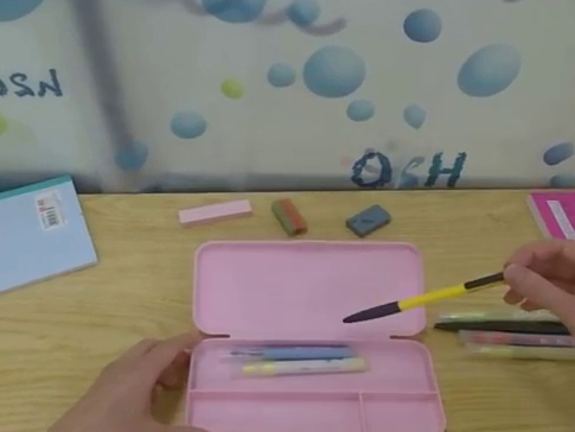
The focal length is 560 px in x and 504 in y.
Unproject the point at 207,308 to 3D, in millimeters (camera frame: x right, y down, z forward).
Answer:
(-70, 89, 495)

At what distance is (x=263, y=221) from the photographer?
1.985 ft

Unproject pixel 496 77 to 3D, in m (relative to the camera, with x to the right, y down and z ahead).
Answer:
(0.200, -0.148, 0.546)

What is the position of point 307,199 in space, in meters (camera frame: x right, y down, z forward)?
(0.022, -0.021, 0.640)

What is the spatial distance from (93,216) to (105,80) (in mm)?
168

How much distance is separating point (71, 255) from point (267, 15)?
1.049 feet

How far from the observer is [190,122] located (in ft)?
1.91

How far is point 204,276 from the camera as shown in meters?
0.50

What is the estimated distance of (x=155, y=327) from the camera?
508 millimetres

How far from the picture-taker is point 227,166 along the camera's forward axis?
2.036ft

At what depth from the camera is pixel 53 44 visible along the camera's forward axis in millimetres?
477

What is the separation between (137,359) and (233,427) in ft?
0.31

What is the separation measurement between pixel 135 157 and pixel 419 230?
1.027 ft

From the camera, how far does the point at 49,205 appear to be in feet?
1.95

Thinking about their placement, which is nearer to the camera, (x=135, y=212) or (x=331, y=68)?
(x=331, y=68)

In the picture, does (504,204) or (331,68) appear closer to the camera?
(331,68)

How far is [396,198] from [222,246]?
23.3 centimetres

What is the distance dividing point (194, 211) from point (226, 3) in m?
0.24

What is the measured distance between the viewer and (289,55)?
529 millimetres

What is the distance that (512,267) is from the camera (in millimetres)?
402
